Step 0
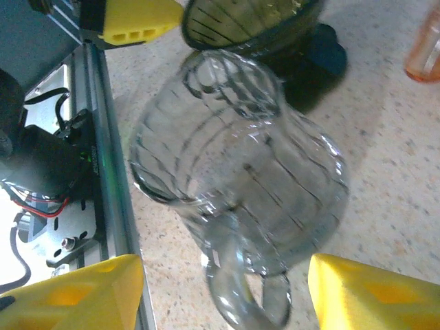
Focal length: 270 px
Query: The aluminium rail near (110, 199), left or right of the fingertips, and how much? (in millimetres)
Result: 112 mm to the left to line up with the aluminium rail near (110, 199).
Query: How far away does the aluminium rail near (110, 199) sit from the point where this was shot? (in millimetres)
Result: I'd say 265 mm.
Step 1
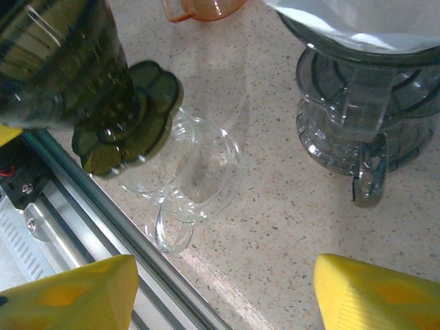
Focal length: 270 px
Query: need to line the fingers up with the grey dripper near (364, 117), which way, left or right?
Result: Confirmed: right.
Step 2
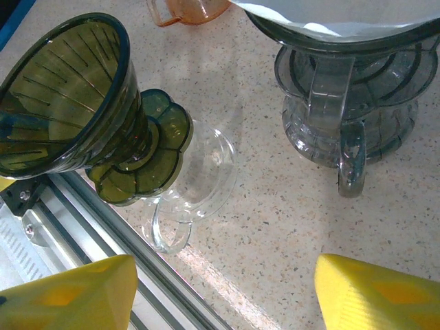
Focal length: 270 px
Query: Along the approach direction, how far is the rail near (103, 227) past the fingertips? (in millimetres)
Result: Looks like 194 mm.
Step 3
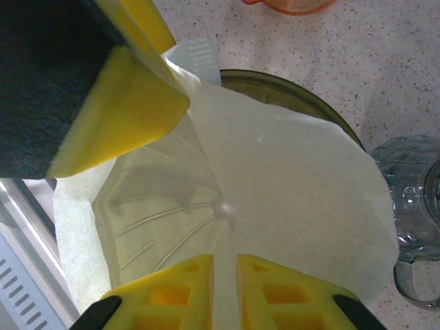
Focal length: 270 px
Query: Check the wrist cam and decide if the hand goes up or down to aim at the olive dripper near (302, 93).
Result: Up from the camera's view.
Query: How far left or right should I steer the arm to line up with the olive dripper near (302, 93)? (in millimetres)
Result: 28 mm to the right, roughly.
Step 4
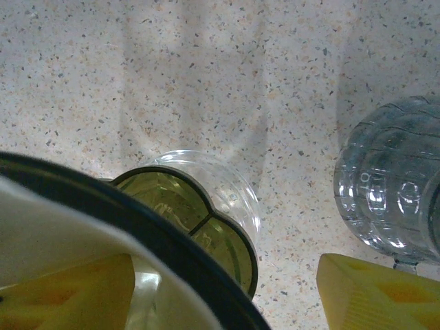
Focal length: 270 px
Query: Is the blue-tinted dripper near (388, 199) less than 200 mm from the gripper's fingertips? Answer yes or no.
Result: yes
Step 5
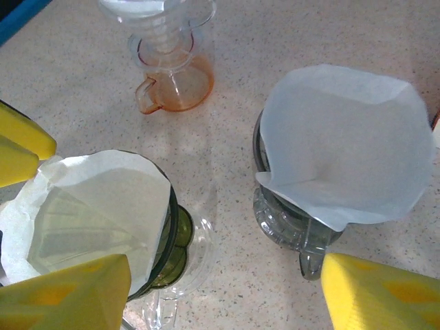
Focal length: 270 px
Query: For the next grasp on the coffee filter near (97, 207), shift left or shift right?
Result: Left.
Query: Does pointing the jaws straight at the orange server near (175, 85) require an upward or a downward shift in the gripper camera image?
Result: Needs to go up.
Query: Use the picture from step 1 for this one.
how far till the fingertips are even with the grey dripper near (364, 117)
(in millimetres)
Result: The grey dripper near (364, 117): 31 mm.
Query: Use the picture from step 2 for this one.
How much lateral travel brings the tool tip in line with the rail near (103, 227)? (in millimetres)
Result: Probably 147 mm to the left.
